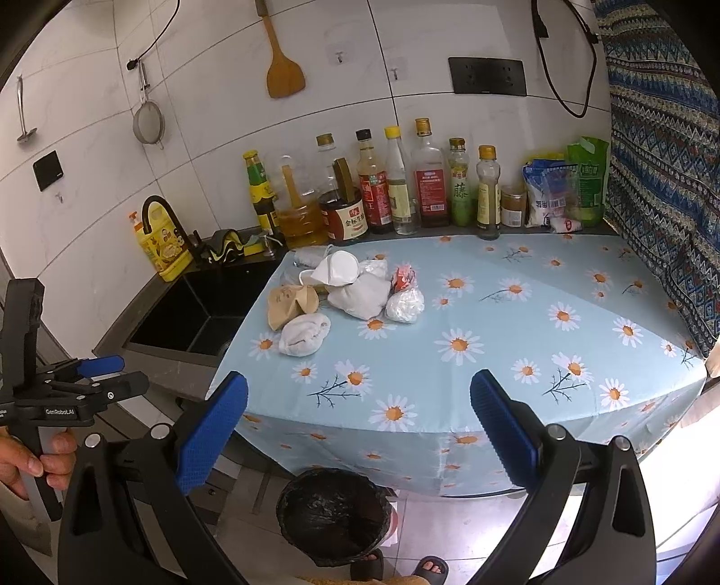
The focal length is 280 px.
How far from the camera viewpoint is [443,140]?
0.526 meters

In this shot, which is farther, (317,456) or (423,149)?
(423,149)

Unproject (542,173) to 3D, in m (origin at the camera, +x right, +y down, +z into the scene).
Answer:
(0.407, -0.276, 0.460)

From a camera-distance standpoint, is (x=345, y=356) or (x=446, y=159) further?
(x=446, y=159)

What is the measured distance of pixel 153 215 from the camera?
0.667 metres

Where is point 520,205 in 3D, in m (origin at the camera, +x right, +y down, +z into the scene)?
(0.371, -0.211, 0.521)

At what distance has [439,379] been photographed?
330 millimetres

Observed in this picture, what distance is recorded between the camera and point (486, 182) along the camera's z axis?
47.0cm

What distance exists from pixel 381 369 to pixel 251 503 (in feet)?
3.643

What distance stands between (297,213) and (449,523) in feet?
3.818

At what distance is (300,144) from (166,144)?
474 mm

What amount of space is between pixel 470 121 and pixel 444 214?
0.231 meters

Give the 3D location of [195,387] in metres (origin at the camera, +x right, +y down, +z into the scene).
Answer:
(-0.278, 0.152, 0.401)

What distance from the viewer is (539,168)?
0.471 m

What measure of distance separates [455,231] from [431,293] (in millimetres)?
219

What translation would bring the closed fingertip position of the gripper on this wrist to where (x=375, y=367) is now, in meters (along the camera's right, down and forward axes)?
(0.024, 0.057, 0.238)

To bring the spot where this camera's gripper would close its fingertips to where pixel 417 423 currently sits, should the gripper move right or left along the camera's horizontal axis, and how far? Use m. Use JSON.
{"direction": "right", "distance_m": 0.070}

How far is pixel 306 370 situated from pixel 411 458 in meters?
0.207

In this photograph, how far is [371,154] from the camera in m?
0.541

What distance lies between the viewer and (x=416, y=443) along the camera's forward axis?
1.018 feet

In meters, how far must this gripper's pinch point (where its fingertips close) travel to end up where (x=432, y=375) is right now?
0.237

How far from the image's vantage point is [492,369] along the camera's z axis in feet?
1.045

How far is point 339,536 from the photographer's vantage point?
19.87 inches

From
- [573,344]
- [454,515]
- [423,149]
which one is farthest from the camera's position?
[454,515]

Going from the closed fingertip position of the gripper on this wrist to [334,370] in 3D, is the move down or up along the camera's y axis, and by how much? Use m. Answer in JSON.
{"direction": "down", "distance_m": 0.064}

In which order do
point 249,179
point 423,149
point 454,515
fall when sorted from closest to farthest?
point 423,149 < point 249,179 < point 454,515

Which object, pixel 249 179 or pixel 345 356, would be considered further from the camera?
pixel 249 179
